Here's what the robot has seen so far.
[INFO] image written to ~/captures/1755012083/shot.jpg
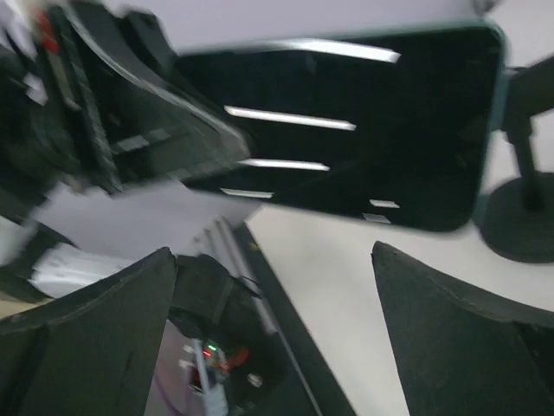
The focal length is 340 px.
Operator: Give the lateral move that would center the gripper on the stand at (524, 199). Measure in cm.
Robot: 26.1 centimetres right
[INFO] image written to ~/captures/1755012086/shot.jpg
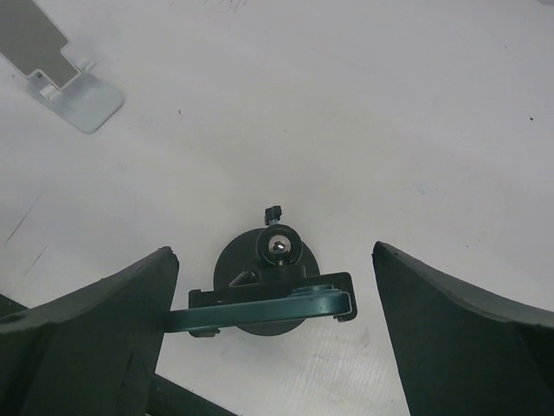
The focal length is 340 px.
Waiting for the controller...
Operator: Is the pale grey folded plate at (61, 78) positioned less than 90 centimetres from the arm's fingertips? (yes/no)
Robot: Yes
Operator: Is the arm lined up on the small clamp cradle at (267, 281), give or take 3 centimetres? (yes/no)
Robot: No
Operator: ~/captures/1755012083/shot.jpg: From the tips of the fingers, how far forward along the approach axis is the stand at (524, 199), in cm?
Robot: 15.3 centimetres
